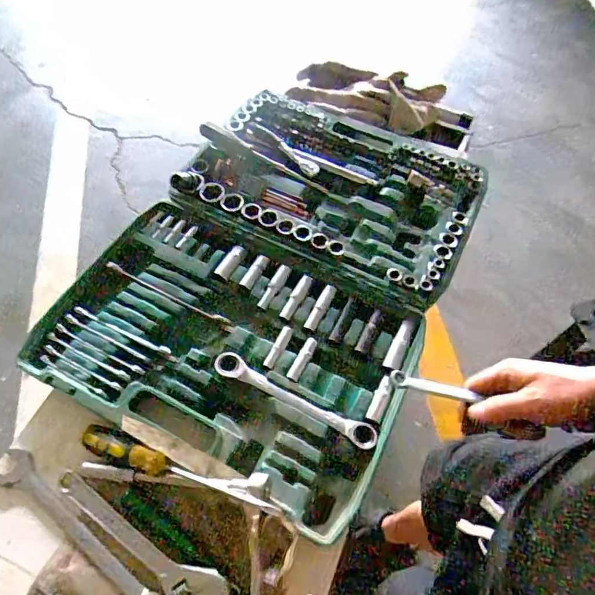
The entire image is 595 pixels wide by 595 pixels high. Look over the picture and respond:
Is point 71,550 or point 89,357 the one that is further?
point 89,357

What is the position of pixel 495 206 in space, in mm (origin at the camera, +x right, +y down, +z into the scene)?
(771, -357, 1792)

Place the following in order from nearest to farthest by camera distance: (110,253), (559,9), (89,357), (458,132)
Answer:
(89,357), (110,253), (458,132), (559,9)

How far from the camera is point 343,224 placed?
665 mm

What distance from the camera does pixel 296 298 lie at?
1.977 ft

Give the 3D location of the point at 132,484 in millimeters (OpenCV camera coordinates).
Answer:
(-181, 205, 480)

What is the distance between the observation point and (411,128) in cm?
81.9

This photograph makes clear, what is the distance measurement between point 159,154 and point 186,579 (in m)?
1.521

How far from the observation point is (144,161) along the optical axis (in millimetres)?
1665

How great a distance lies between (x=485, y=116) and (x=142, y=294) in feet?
4.907

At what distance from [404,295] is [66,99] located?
212.6cm

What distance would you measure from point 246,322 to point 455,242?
0.312 m

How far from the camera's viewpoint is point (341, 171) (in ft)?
2.337

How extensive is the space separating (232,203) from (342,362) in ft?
0.928

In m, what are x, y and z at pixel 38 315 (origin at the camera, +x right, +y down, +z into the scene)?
(-0.896, 0.061, 1.499)

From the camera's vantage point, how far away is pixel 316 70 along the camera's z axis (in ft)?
2.771

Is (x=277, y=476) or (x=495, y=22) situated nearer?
(x=277, y=476)

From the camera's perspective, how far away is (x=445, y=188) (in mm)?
693

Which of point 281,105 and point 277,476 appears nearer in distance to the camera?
point 277,476

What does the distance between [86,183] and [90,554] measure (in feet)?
5.009

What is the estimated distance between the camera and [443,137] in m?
0.851

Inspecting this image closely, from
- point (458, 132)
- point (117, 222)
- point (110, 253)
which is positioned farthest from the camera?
point (117, 222)

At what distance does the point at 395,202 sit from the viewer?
688 mm
